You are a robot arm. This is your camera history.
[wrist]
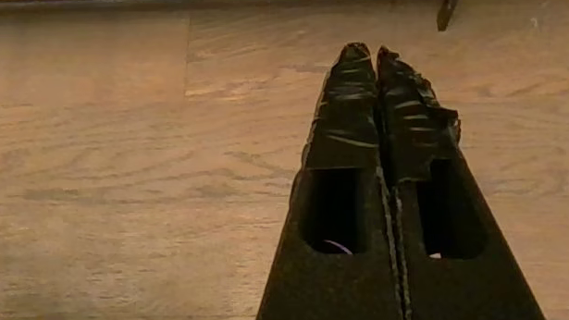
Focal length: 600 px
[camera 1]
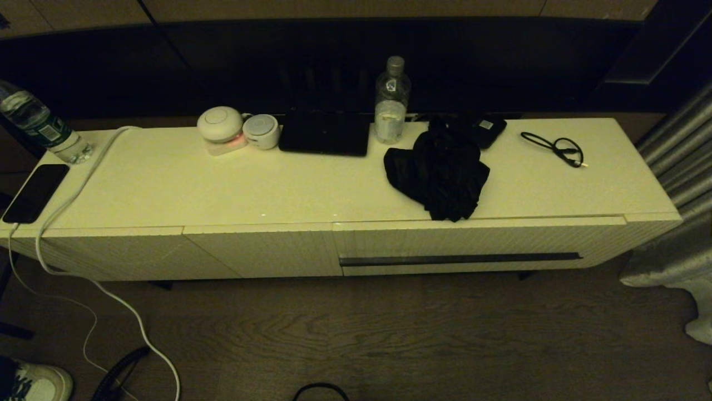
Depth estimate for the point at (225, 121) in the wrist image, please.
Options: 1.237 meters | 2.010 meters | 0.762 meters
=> 0.762 meters
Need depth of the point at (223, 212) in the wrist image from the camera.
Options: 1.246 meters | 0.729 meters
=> 0.729 meters
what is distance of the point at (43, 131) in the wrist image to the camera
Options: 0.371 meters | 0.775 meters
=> 0.775 meters
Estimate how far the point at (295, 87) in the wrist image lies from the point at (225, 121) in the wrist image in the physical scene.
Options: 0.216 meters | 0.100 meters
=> 0.100 meters
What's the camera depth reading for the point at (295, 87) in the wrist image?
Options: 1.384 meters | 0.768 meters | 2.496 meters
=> 0.768 meters
